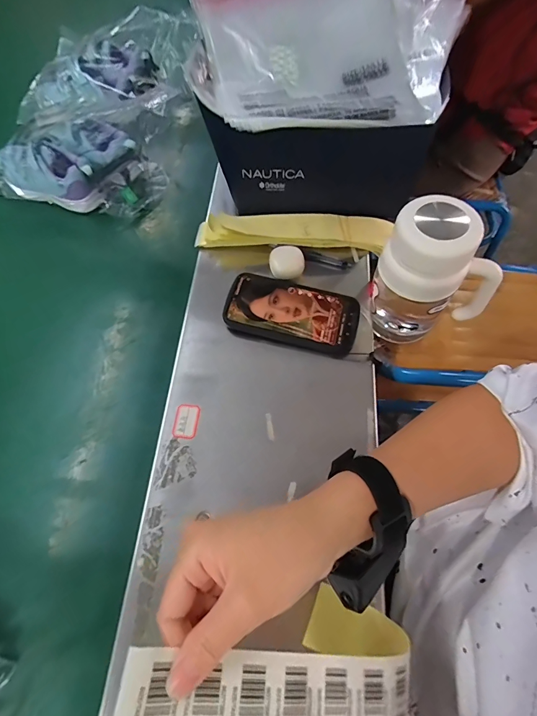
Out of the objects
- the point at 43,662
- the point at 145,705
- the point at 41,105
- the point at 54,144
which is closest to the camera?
the point at 145,705

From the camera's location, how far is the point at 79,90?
0.597 m

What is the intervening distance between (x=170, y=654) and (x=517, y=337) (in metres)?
0.554

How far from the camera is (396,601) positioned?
1.212 feet

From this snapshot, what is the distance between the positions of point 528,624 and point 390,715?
0.110 m

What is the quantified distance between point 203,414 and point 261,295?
0.168 metres

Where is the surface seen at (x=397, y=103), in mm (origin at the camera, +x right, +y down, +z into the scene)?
(177, -348, 488)

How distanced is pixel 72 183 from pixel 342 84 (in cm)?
41.3

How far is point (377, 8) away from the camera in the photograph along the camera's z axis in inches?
19.36

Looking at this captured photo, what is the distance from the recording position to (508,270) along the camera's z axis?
56.1 cm

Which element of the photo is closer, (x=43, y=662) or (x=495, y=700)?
(x=495, y=700)

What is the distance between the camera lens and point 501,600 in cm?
26.0

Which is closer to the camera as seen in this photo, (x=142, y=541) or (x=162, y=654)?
(x=162, y=654)

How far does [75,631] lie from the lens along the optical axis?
0.350 m

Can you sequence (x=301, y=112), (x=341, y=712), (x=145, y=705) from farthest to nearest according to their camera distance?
(x=301, y=112), (x=341, y=712), (x=145, y=705)

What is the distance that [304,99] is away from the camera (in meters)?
0.494

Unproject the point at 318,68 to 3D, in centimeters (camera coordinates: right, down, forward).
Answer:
(7.0, -40.7, 50.1)

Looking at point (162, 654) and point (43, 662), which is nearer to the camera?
point (162, 654)

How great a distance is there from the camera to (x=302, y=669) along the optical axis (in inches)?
8.37

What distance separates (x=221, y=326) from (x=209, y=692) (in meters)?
0.345

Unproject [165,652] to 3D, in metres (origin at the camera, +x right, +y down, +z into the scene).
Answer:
(-0.057, 0.163, 0.198)

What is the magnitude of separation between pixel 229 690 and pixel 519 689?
0.191 m

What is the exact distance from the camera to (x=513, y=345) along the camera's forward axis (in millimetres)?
509
